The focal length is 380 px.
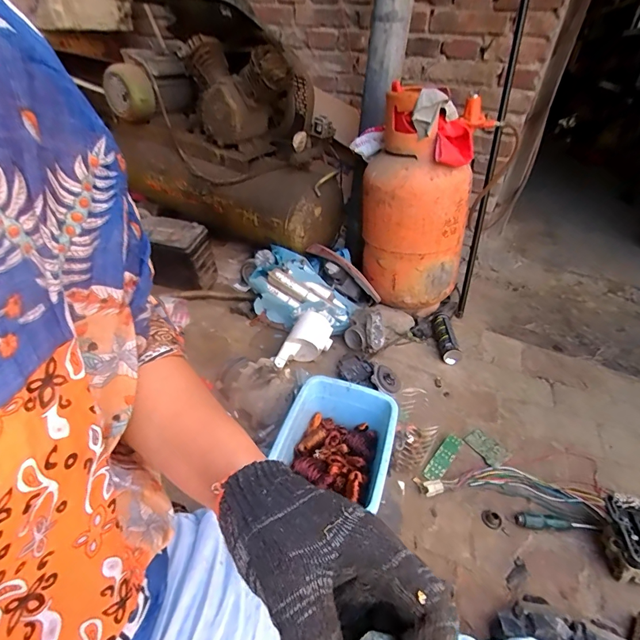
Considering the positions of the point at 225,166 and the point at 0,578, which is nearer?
the point at 0,578

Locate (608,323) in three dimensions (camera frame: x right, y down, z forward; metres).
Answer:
(0.937, 0.012, 1.246)

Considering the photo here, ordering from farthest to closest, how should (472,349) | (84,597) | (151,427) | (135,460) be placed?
(472,349) → (135,460) → (151,427) → (84,597)

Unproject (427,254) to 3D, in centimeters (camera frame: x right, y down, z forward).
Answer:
(30.8, -18.8, 110.3)

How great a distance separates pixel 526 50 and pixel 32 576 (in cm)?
147.8

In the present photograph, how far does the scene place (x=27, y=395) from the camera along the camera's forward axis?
18.7cm

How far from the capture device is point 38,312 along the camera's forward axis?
0.639 feet

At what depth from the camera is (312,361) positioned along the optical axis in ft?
3.500

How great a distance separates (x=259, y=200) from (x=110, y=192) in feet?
3.409

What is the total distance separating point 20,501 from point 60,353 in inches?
2.95

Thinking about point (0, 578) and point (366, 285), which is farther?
point (366, 285)

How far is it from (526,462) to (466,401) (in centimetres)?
19.0

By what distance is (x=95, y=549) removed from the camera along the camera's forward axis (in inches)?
9.36

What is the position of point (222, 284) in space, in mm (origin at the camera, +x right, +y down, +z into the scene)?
(-345, -125, 1358)

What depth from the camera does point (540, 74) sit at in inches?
45.78

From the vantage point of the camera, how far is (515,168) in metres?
1.324

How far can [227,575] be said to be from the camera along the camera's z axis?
37.3 cm

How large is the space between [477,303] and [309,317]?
643mm

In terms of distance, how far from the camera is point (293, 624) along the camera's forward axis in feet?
0.558

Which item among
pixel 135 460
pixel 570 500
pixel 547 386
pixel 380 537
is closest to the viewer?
pixel 380 537

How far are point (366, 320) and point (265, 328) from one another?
0.319 meters

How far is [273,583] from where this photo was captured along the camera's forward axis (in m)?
0.178
